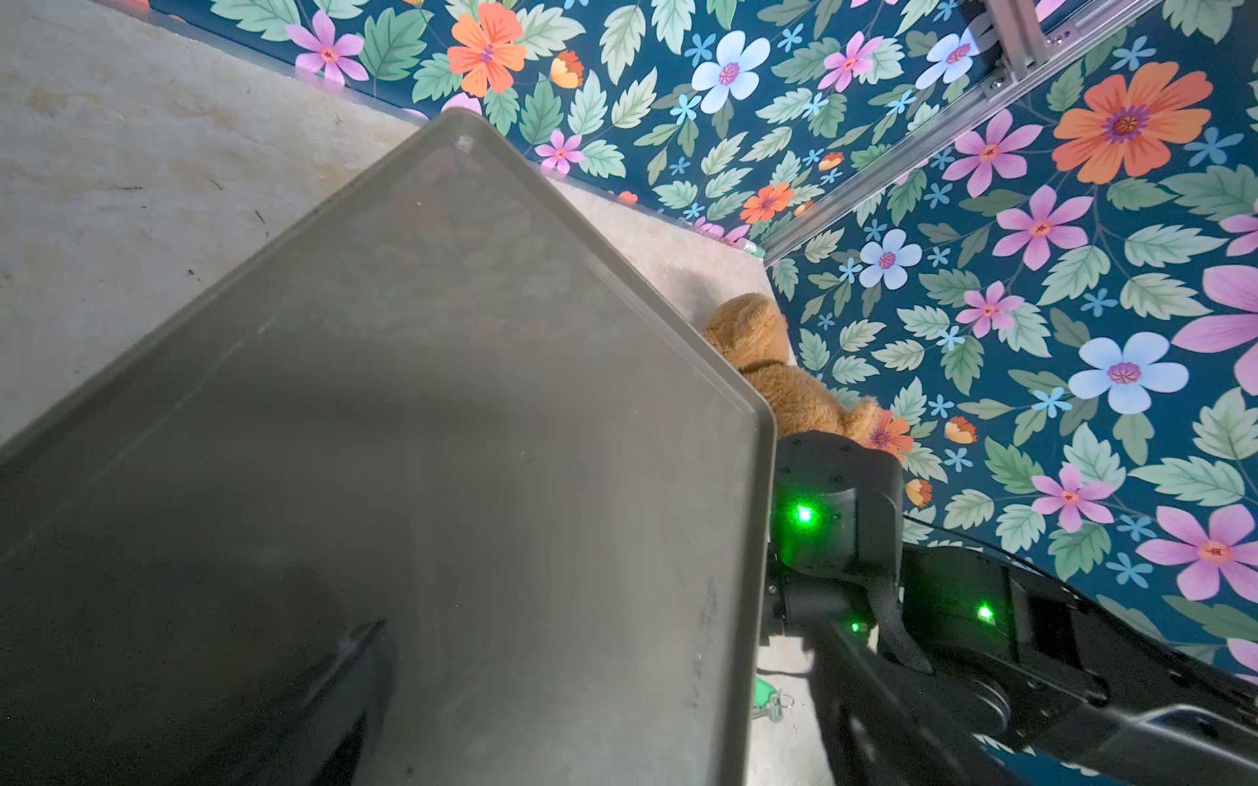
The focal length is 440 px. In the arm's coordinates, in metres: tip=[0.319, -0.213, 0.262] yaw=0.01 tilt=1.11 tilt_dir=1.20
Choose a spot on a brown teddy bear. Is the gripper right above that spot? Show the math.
Brown teddy bear: pixel (744, 331)
Going straight down, the gripper lands at: (522, 647)
Error right in the picture ≈ 0.301 m
Error up in the picture ≈ 0.303 m
Picture right, in the arm's axes = (cos(yaw), sin(yaw)) = (cos(0.01), sin(0.01)) = (1.000, 0.010)
Picture up, in the arm's axes = (-sin(yaw), cos(yaw)) = (-0.010, 1.000)
Move = error right · picture right + error up · picture up = 0.301 · (1.000, 0.010) + 0.303 · (-0.010, 1.000) = (0.298, 0.306) m
Goal = tip + move = (0.319, -0.213) + (0.298, 0.306) = (0.617, 0.093) m
Distance to move = √(0.298² + 0.306²) = 0.427 m
Lined up (within 0.02 m)? 0.427 ≥ 0.02, so no
